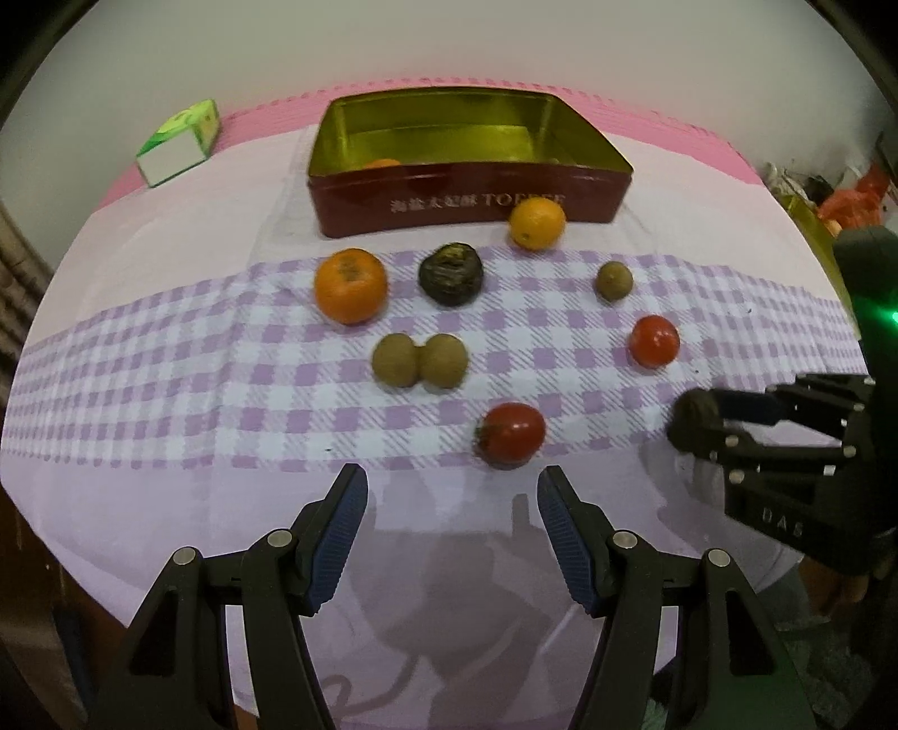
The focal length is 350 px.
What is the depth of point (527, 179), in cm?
19.7
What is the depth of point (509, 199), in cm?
21.1
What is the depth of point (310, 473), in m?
0.149
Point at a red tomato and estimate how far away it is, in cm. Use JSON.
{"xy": [511, 434], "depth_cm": 14.2}
